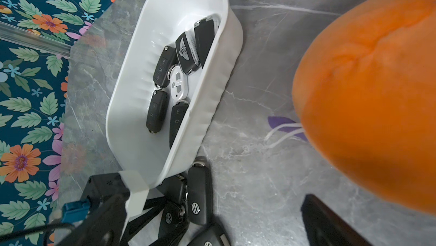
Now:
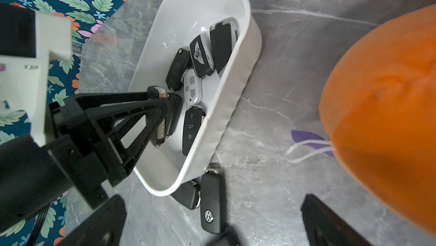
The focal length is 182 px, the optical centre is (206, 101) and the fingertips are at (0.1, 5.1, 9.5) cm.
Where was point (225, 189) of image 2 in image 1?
[211, 182]
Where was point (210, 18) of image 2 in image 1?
[194, 15]
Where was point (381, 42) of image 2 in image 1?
[339, 27]
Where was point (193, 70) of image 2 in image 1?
[178, 66]
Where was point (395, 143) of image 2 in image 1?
[349, 116]
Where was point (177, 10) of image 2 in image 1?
[161, 8]
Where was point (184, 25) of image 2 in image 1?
[169, 22]
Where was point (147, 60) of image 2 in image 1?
[133, 59]
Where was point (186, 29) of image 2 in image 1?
[172, 27]
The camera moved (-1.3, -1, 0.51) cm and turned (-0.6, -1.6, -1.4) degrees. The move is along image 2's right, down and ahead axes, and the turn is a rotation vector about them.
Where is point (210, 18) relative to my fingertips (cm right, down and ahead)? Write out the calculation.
In image 1: (194, 15)
Lens distortion: small
Without the rotation = (194, 15) rotated by (0.6, 1.6, 1.4) degrees = (201, 13)
Parallax in x = 201 - 210 = -9 px, too small to triangulate
Depth ≈ 28.3 cm
Right of the camera ≈ 0.5 cm
Down from the camera ≈ -11.9 cm
Offset = (right, down, depth) - fingertips = (0.5, -11.9, 28.3) - (0.1, 5.1, 9.5) = (0.4, -17.0, 18.8) cm
Would the fingertips close on that exact spot? no
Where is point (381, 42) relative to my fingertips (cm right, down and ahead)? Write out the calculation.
In image 1: (339, 27)
Lens distortion: small
Without the rotation = (339, 27) rotated by (0.6, 1.6, 1.4) degrees = (349, 27)
Parallax in x = 349 - 381 = -32 px
Pixels from centre = 349 - 206 = 143 px
Depth = (focal length × move right - pixels from centre × move ahead) / parallax = (182 × (-1.3) - 143 × 0.51) / (-32) = (-236.6 - 72.93) / (-32) = -309.53 / (-32) = 9.7 cm
Right of the camera ≈ 9.3 cm
Down from the camera ≈ -2.9 cm
Offset = (right, down, depth) - fingertips = (9.3, -2.9, 9.7) - (0.1, 5.1, 9.5) = (9.2, -8.0, 0.2) cm
Would the fingertips close on that exact spot? no
